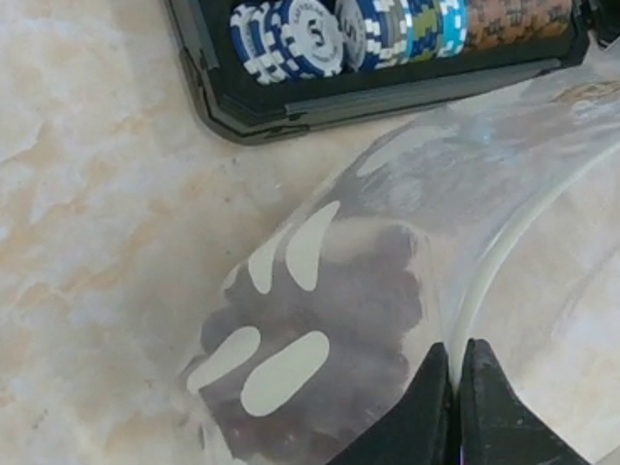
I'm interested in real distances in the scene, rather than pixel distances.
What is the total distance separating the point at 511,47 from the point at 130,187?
7.81 inches

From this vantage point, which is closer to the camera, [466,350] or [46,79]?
[466,350]

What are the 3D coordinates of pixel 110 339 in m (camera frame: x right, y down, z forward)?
(-0.085, 0.048, 0.343)

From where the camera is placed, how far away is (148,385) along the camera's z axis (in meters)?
0.343

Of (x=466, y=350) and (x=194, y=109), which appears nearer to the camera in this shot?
(x=466, y=350)

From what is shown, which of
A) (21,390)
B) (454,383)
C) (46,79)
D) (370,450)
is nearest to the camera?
(370,450)

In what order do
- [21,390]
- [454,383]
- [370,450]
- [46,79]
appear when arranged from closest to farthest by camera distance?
1. [370,450]
2. [454,383]
3. [21,390]
4. [46,79]

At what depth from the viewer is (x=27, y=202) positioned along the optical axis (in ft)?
1.130

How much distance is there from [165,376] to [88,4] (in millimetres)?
176

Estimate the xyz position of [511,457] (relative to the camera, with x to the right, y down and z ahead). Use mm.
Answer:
(24, 27, 83)

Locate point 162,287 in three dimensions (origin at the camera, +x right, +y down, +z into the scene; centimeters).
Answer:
(-6.5, 2.6, 35.2)

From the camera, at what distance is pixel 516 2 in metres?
0.354

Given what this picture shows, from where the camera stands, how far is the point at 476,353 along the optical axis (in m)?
0.131

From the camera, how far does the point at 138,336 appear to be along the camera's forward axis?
1.135ft

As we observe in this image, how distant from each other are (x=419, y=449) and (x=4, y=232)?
289mm

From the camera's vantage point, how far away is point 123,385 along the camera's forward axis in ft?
1.118

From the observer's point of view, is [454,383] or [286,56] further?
[286,56]

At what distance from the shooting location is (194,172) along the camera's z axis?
0.366 meters

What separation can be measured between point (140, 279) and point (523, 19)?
22.4 cm

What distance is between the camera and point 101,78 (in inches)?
14.25

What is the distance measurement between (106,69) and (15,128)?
47 mm

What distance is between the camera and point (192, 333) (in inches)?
13.87

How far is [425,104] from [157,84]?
0.132m
